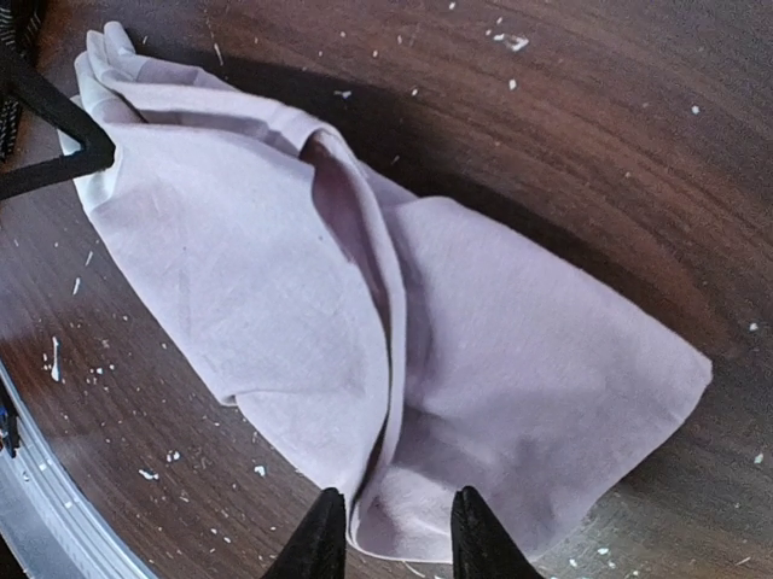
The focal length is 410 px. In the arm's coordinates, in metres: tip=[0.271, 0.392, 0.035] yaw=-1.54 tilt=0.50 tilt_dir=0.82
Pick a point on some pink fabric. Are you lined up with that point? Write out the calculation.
Pink fabric: pixel (412, 350)
Going straight down, the gripper lands at: (412, 487)
Offset right in the picture: about 0.002 m
Offset up in the picture: about 0.040 m
Picture right, in the arm's axes = (cos(yaw), sin(yaw)) = (cos(-1.54), sin(-1.54)) = (0.031, -1.000)
Picture up, in the arm's axes = (-sin(yaw), cos(yaw)) = (1.000, 0.031)
Move = offset right * picture right + offset up * picture up = 0.002 * (0.031, -1.000) + 0.040 * (1.000, 0.031) = (0.040, -0.001) m
New position = tip + move = (0.271, 0.392) + (0.040, -0.001) = (0.311, 0.391) m
Length of the move = sqrt(0.040^2 + (-0.001)^2) = 0.040 m
Lined up (within 0.02 m)? 0.040 >= 0.02, so no
